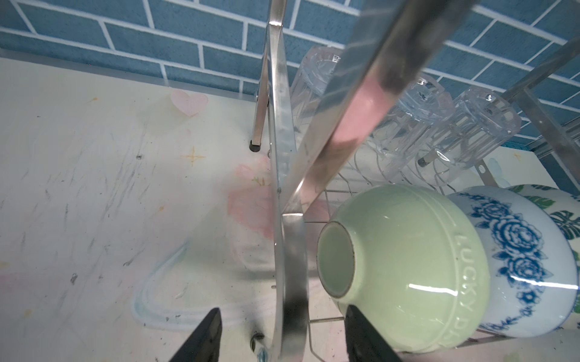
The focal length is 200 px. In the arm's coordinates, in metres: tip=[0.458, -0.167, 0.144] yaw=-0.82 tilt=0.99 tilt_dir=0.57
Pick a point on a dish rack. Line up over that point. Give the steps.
Dish rack: at (349, 108)
Spot straight below the gripper: (280, 315)
Gap right in the picture ≈ -0.003 m
Gap up in the picture ≈ 0.041 m
Picture right, in the arm's axes = (cos(yaw), sin(yaw)) = (cos(-0.82), sin(-0.82)) = (0.682, -0.731)
Picture up, in the arm's axes = (-sin(yaw), cos(yaw)) = (0.731, 0.682)
Move = gap right × picture right + gap up × picture up = -0.003 × (0.682, -0.731) + 0.041 × (0.731, 0.682) = (0.028, 0.030) m
Goal = tip + move = (0.458, -0.167) + (0.028, 0.030) = (0.486, -0.137) m
Distance to move = √(0.028² + 0.030²) = 0.041 m
Already lined up (within 0.02 m)? 0.041 ≥ 0.02, so no
